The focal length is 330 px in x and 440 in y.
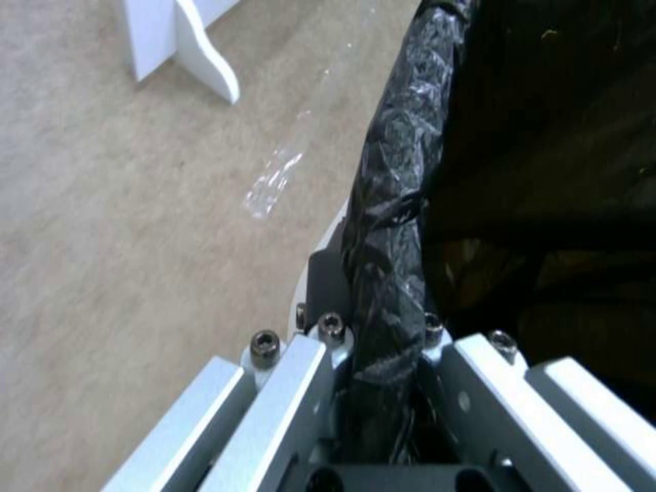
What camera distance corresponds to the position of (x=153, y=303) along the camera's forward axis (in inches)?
18.23

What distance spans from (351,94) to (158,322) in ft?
1.850

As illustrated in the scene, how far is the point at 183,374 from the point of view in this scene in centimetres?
43.7

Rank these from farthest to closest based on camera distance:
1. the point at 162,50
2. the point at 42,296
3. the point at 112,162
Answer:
the point at 162,50, the point at 112,162, the point at 42,296

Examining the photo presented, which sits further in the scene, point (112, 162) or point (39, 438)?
point (112, 162)

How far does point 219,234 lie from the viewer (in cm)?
53.7

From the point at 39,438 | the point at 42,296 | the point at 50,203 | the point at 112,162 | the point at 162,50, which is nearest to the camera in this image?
the point at 39,438

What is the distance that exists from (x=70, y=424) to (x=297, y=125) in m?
0.523

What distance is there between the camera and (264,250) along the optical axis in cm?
55.0

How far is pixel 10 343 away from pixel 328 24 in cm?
82.2

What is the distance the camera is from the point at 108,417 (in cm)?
39.4

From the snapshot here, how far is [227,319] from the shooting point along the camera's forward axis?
1.588 feet

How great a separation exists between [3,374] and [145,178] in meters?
0.262

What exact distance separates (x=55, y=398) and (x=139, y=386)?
3.45 inches

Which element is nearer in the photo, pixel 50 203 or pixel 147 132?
pixel 50 203

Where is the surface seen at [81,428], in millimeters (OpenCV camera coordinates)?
(-286, 160, 382)

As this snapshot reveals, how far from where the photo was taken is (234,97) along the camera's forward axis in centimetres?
66.3

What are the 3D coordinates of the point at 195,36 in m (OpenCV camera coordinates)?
(-0.247, -0.292, 0.618)

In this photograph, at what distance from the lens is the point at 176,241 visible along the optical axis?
51.2cm

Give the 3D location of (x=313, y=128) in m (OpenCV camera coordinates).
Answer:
(-0.030, -0.185, 0.706)

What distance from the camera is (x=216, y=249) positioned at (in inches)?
20.70

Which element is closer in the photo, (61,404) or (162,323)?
(61,404)

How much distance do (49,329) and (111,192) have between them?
0.173 m
